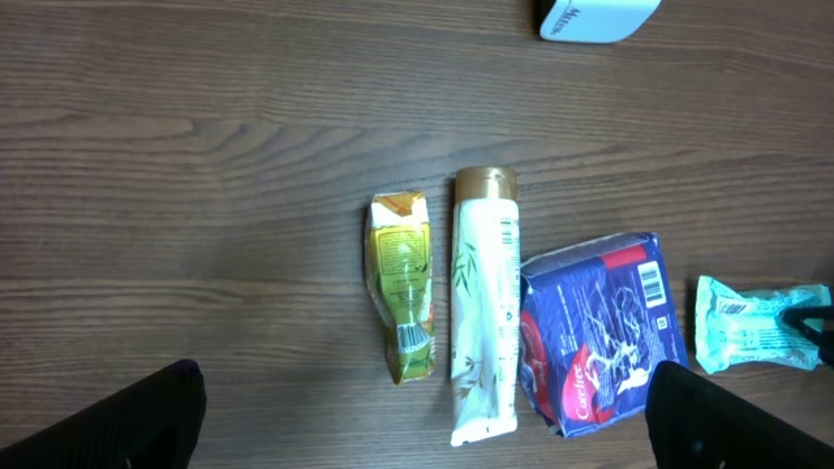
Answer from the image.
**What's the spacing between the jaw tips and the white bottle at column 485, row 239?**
Around 22.0 centimeters to the white bottle at column 485, row 239.

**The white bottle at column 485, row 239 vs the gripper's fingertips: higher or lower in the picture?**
The white bottle at column 485, row 239 is higher in the picture.

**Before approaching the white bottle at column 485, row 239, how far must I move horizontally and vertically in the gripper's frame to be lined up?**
Go 4.9 centimeters right and 6.5 centimeters down.

